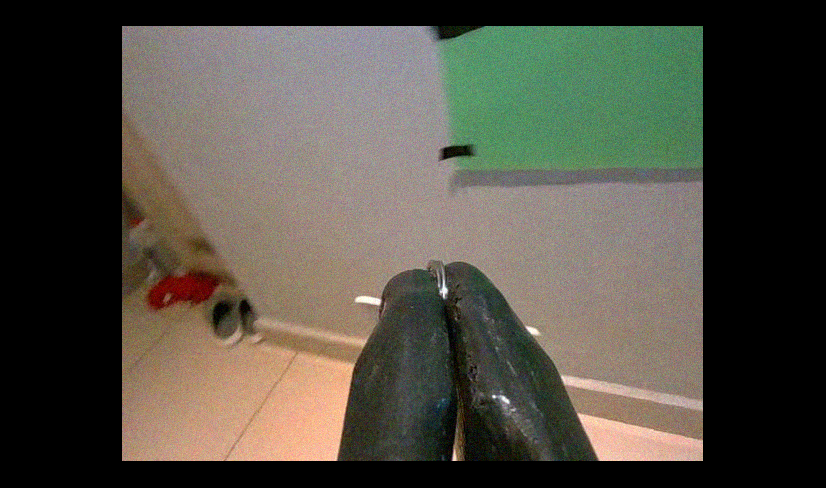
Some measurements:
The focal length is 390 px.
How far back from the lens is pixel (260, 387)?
about 98.9 cm
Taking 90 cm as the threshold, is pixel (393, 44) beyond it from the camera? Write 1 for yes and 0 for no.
0
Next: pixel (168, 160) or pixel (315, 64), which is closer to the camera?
pixel (315, 64)
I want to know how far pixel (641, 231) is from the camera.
about 51.7 cm
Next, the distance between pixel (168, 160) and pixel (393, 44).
about 61.2 cm
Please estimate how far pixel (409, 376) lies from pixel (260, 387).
about 106.6 cm
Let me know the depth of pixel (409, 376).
about 5.8 cm
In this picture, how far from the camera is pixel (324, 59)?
about 51.1 cm
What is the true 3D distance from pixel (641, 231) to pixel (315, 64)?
about 49.0 cm
